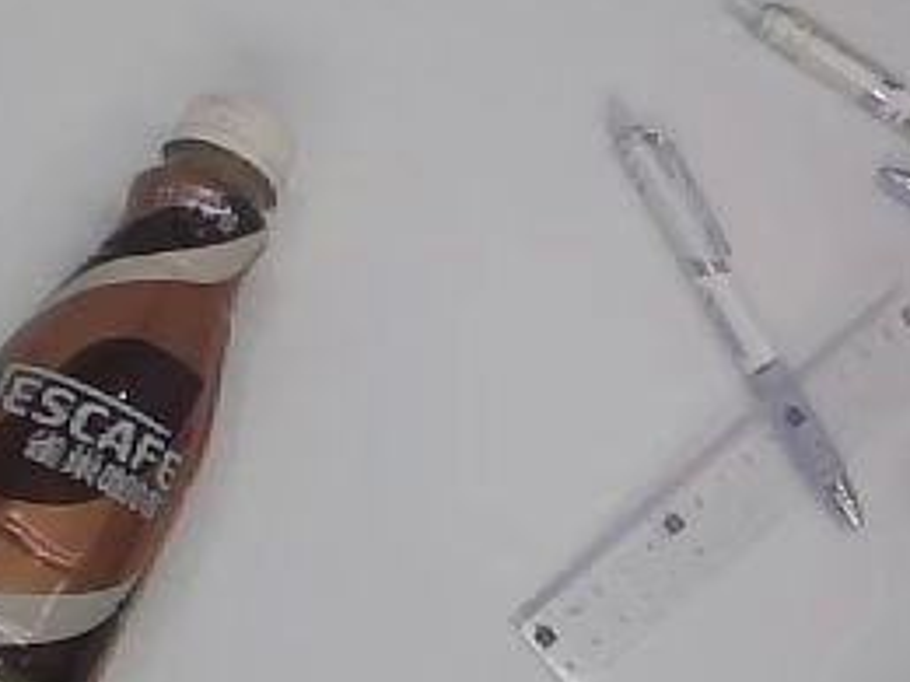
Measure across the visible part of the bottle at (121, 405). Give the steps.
Real size ≈ 5.3 cm
Endpoints: (4, 347), (204, 447)
Apparent size = sqrt((204 - 4)^2 + (447 - 347)^2) = 224 px
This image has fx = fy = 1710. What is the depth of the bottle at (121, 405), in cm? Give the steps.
Depth = focal length * real size / apparent size = 1710 * 5.3 / 224 = 40.5 cm
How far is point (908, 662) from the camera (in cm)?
50.4
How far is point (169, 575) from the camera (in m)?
0.453
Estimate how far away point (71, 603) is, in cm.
39.2
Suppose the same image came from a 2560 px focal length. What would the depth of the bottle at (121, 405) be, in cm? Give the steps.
Depth = focal length * real size / apparent size = 2560 * 5.3 / 224 = 60.6 cm
